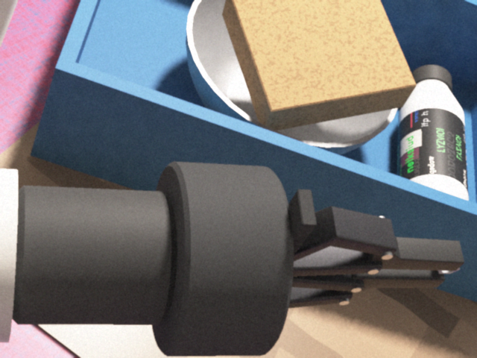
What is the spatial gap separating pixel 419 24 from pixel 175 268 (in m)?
0.37

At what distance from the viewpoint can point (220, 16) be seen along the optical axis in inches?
23.20

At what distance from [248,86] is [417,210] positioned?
0.398 ft

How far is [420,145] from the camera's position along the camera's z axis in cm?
57.4

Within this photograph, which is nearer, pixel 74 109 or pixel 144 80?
pixel 74 109

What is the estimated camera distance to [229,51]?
0.60 metres

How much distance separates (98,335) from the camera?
0.46 metres

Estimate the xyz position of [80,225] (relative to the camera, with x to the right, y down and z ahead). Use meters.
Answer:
(-0.060, 0.018, 0.340)

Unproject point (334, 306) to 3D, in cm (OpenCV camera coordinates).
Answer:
(5.6, 7.5, 52.5)

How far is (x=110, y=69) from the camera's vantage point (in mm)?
569

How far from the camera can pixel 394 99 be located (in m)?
0.53

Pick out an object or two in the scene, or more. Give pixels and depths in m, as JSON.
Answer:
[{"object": "bottle", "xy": [433, 134], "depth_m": 0.577}]

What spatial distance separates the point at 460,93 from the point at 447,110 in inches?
3.80

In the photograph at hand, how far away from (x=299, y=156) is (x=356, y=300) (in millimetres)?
105

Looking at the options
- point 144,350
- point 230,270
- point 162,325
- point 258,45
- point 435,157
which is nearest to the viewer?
point 230,270

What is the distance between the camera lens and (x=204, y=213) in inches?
13.46

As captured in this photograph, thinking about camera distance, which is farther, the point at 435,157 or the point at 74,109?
the point at 435,157

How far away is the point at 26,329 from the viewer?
17.80 inches
